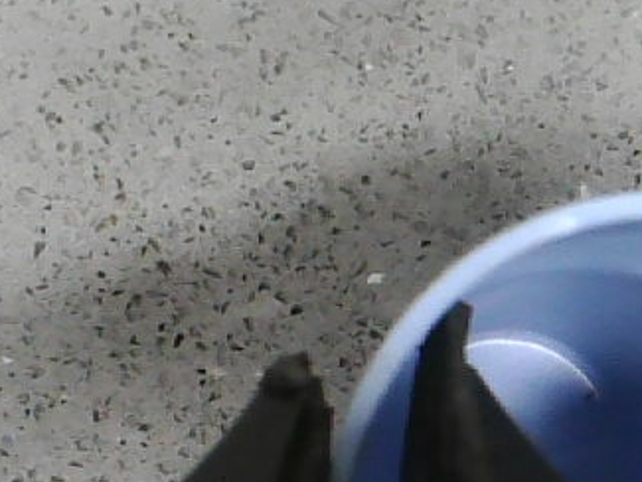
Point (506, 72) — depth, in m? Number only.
0.218
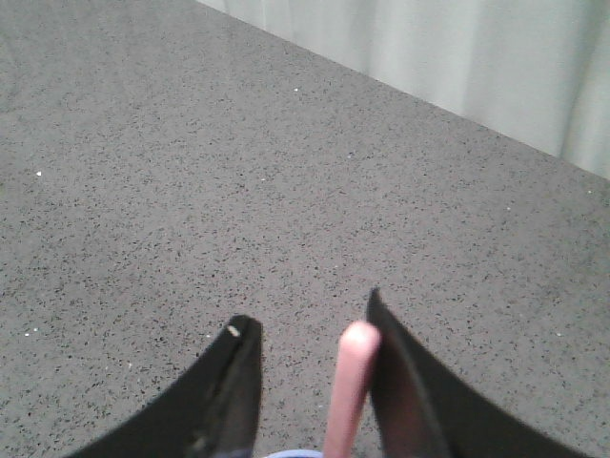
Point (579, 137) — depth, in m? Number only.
0.472
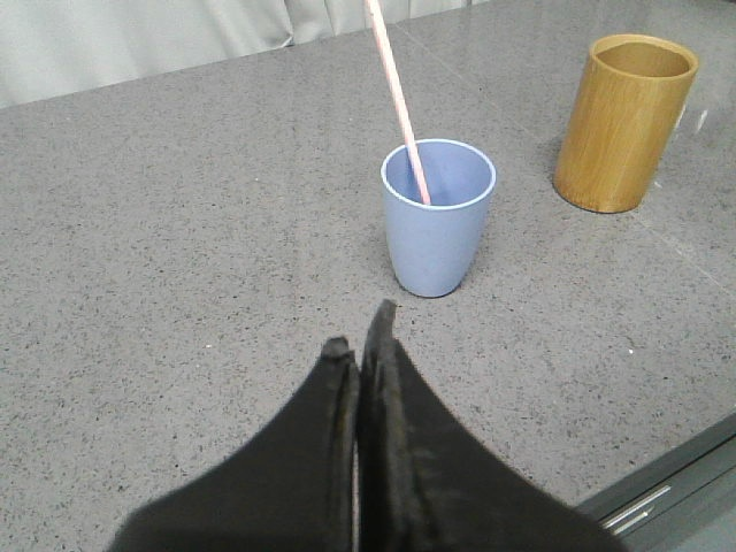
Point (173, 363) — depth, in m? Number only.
0.404
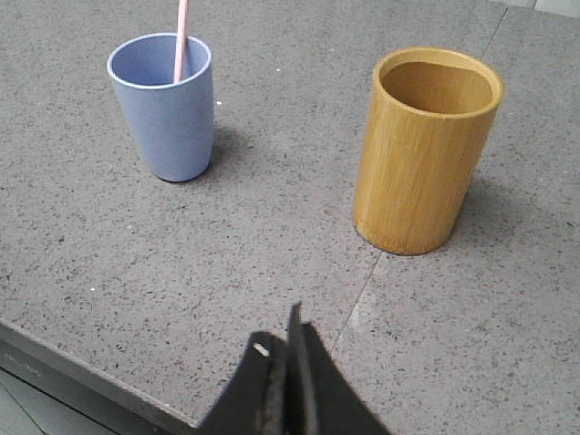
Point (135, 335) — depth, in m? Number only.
0.373
